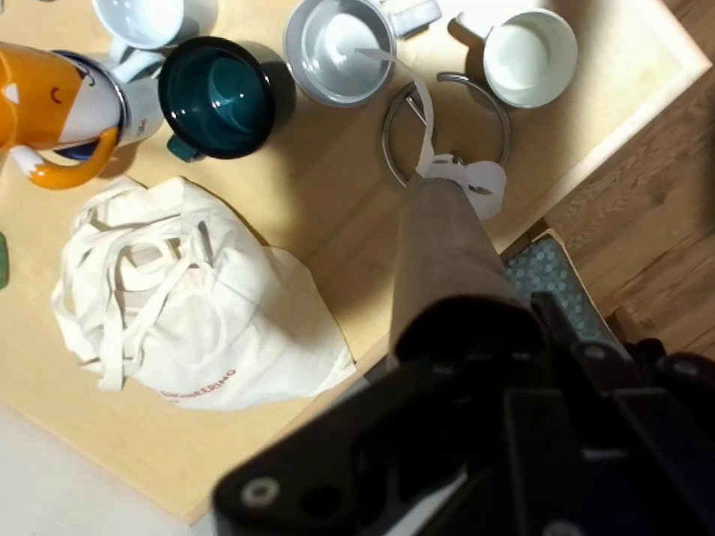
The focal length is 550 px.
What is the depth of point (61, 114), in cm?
44.4
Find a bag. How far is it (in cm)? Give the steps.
Position in the image: (191, 312)
Edge pixels: (186, 407), (230, 210)
Size in the image = sqrt((230 - 186)^2 + (407 - 210)^2) = 202 px
Physical size: about 20.9 cm
Depth = focal length * physical size / size in the image = 550 * 20.9 / 202 = 56.9 cm
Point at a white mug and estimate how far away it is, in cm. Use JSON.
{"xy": [531, 53], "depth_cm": 48.4}
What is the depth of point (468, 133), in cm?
55.7
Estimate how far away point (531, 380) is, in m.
0.12
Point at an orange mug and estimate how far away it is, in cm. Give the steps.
Position in the image: (41, 100)
Edge pixels: (16, 163), (60, 55)
Size in the image = sqrt((60 - 16)^2 + (163 - 55)^2) = 117 px
Physical size: about 9.5 cm
Depth = focal length * physical size / size in the image = 550 * 9.5 / 117 = 44.7 cm
